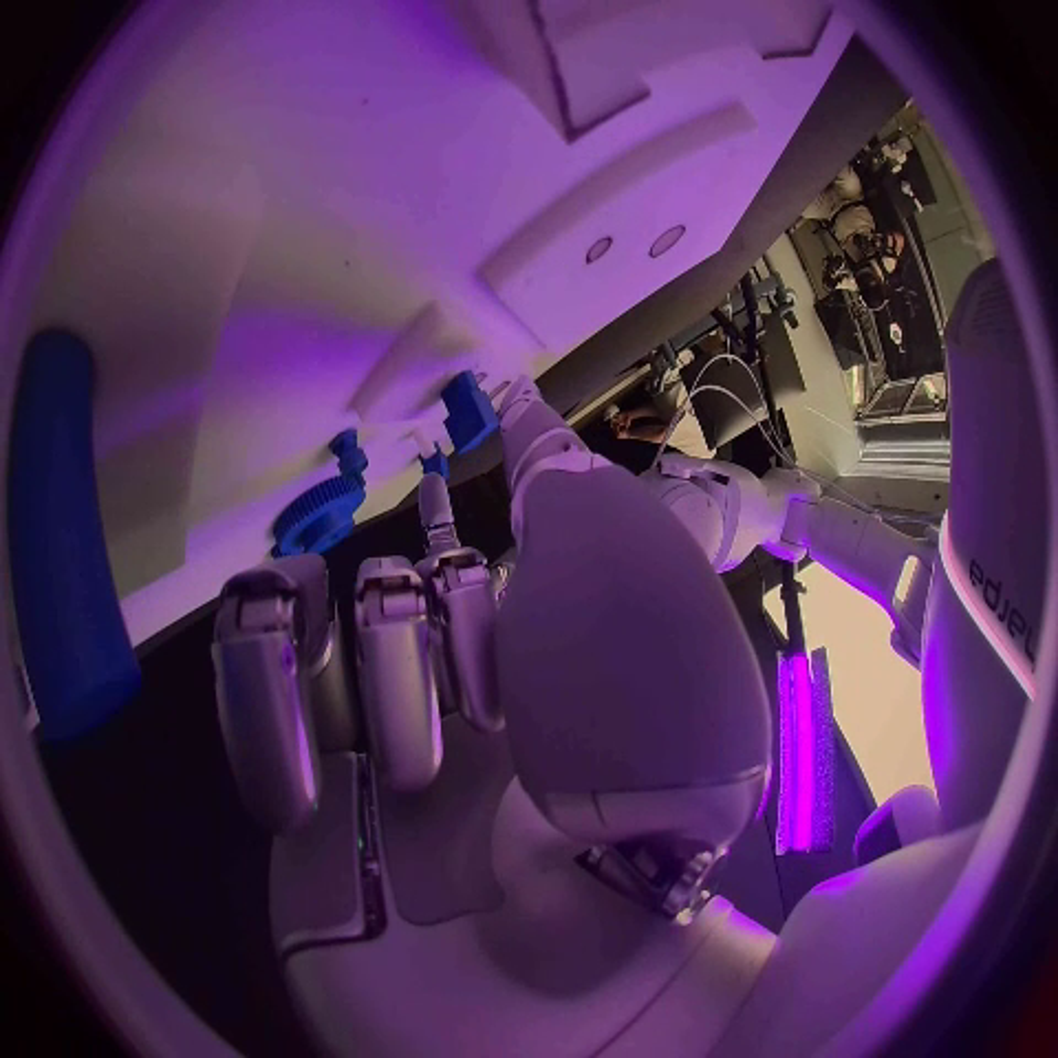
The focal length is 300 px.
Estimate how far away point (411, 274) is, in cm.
7.1
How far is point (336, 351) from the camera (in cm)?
7.7
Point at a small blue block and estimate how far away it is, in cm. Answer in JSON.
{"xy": [468, 411], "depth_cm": 13.3}
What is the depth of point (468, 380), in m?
0.135
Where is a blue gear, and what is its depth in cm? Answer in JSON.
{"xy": [316, 512], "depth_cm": 14.3}
